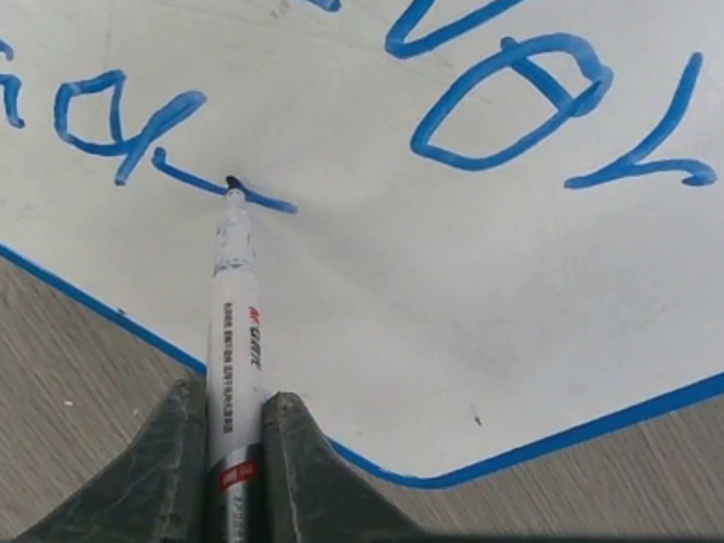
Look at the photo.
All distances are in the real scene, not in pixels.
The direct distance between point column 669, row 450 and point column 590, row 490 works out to 37 mm.
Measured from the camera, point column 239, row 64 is 162 mm away.
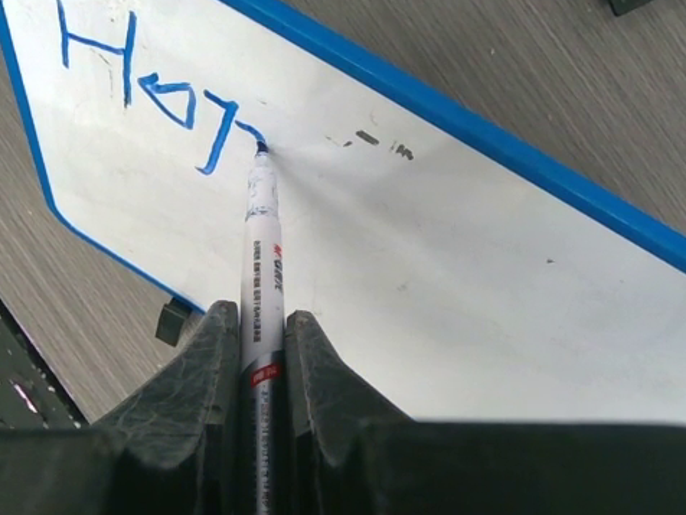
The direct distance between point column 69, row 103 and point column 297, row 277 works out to 108 mm.
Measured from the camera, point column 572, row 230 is 157 mm away.
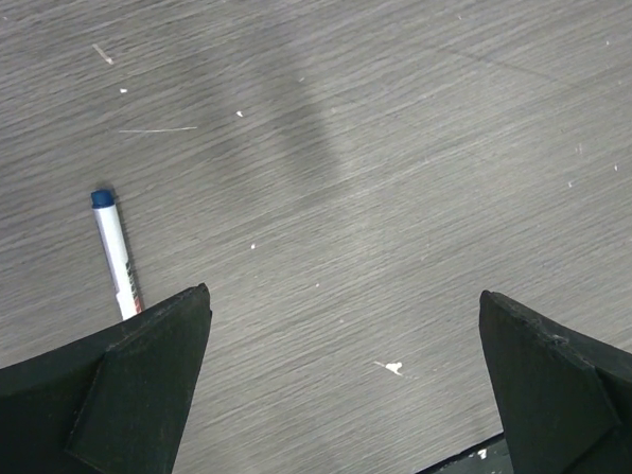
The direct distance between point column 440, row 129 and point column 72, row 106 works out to 192 mm.
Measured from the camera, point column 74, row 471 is 79 mm away.
